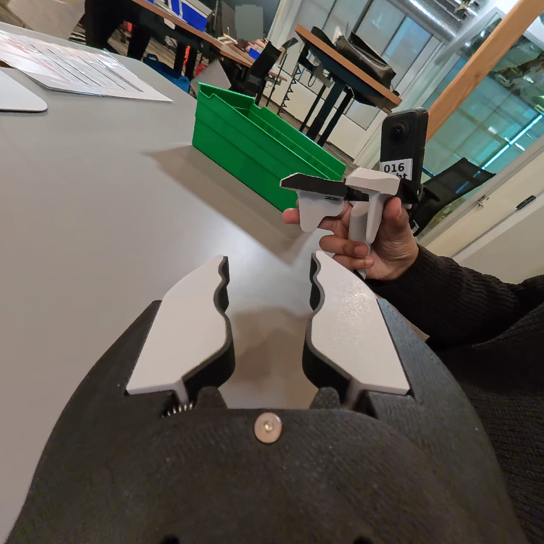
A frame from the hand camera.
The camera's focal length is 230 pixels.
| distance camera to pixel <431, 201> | 1.769m. |
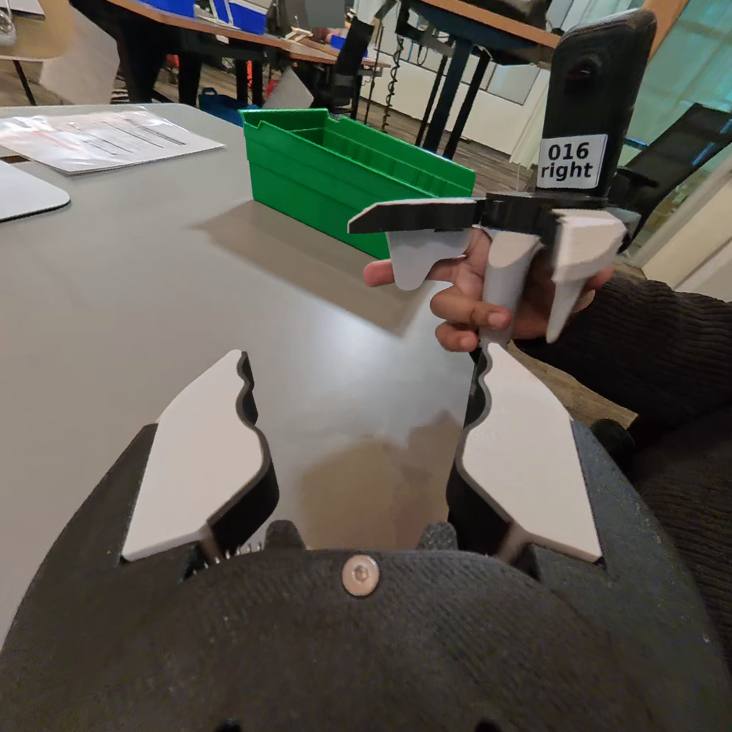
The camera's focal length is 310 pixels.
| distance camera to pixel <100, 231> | 0.317m. |
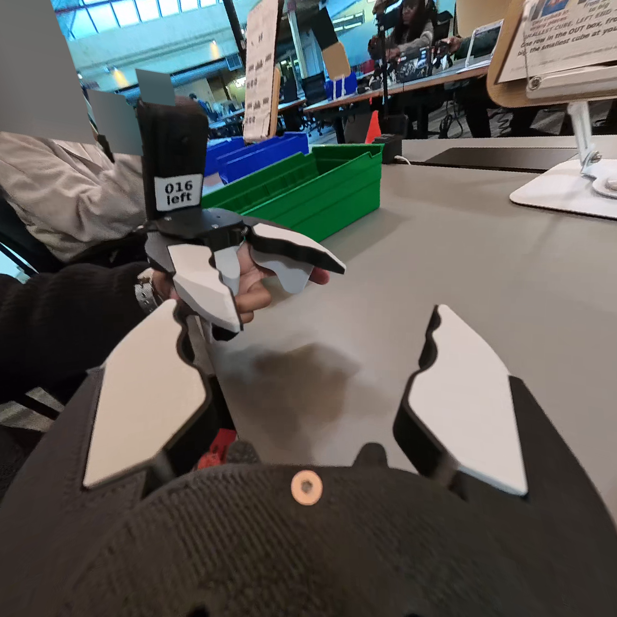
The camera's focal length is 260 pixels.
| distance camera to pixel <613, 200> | 0.319m. |
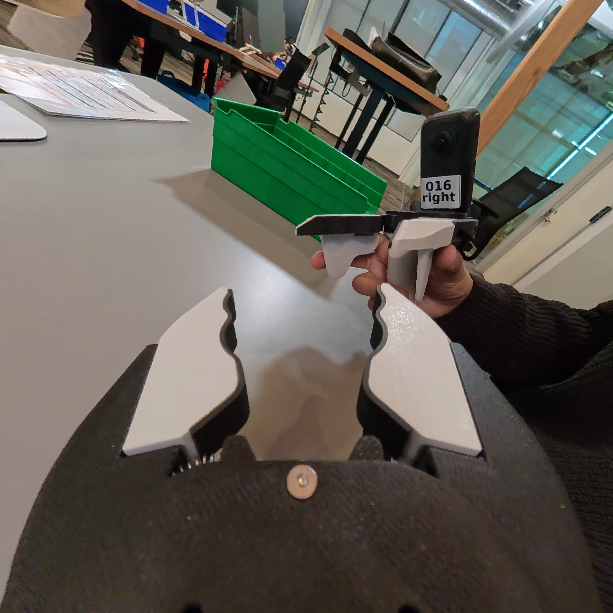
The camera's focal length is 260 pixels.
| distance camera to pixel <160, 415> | 0.066m. |
